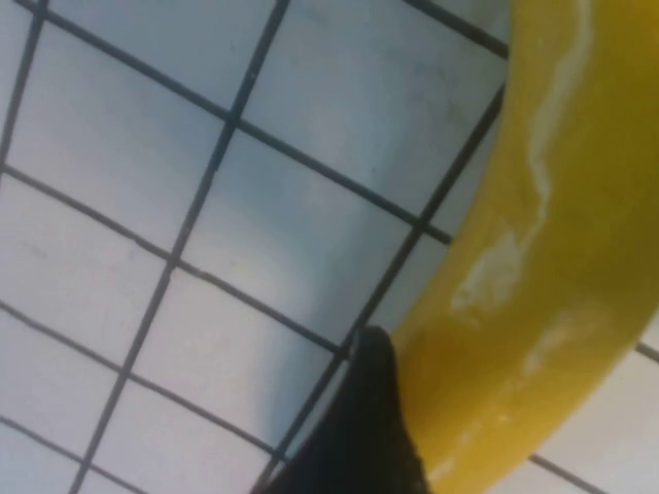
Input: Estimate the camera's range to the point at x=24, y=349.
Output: The depth is 18.6 centimeters.
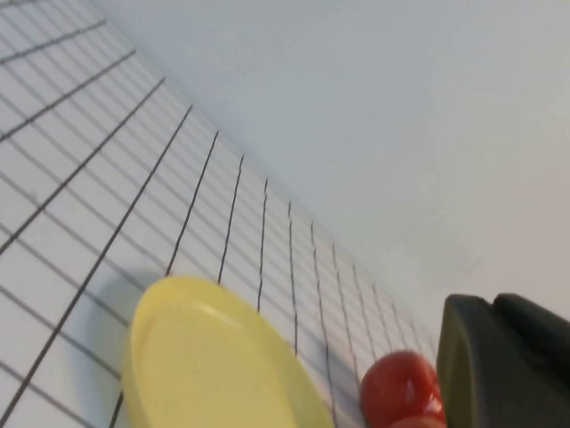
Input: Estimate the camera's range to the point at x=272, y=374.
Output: The depth is 42.6 centimeters.
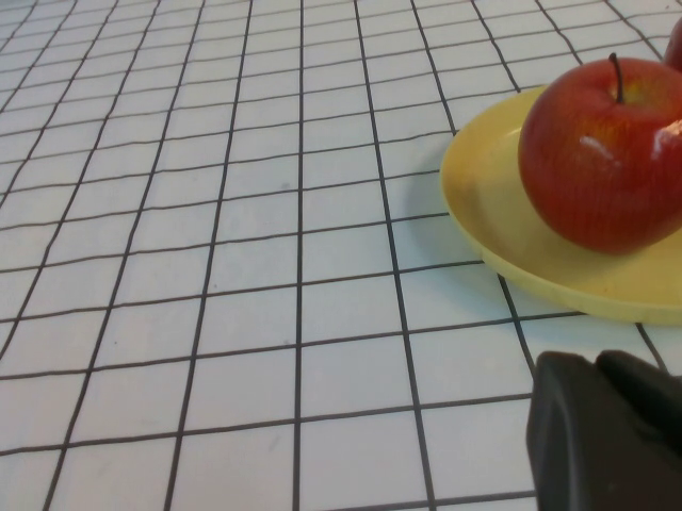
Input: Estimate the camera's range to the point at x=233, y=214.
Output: The depth is 37.6 centimeters.
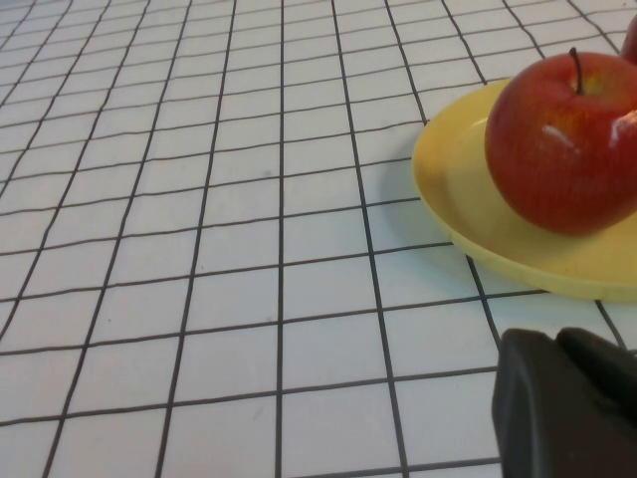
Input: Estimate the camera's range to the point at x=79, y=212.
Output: The depth is 39.0 centimeters.
